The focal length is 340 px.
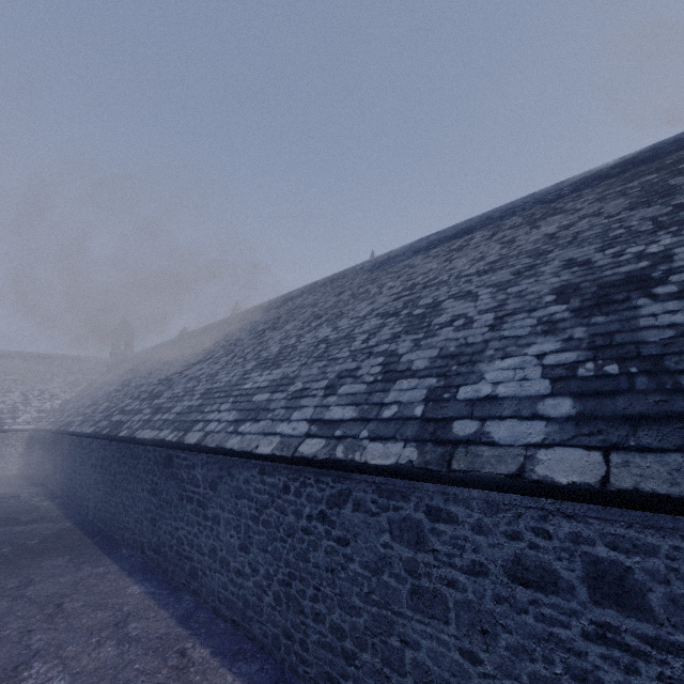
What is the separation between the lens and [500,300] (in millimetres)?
5434

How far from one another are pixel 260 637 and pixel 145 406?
29.5 ft

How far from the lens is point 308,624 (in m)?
4.50

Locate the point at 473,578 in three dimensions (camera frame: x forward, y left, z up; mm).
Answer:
(3184, -1229, -2204)

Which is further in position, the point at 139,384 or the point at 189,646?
the point at 139,384

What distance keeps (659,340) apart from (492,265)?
3.73 meters

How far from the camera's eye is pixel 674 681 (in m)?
2.26

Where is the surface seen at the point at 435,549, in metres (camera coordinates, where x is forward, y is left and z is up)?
(3.46, -0.95, -2.11)

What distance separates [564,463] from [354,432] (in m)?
2.44

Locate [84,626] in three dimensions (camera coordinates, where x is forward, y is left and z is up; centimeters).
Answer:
(581, 437, -484)

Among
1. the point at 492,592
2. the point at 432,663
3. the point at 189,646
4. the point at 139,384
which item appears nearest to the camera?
the point at 492,592

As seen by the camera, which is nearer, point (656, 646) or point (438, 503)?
point (656, 646)

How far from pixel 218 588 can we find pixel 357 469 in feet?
13.8

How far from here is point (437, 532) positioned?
3471 mm

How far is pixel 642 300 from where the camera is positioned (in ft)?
12.6

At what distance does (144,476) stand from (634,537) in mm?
10048

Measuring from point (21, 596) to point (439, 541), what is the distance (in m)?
8.73

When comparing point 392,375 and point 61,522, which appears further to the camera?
point 61,522

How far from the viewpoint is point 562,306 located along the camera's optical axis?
14.8ft

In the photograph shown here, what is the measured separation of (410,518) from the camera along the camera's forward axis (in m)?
3.69

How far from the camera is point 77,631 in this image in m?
5.70

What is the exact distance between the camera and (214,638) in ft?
17.7

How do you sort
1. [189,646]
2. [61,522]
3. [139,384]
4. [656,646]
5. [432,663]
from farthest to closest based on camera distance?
1. [139,384]
2. [61,522]
3. [189,646]
4. [432,663]
5. [656,646]
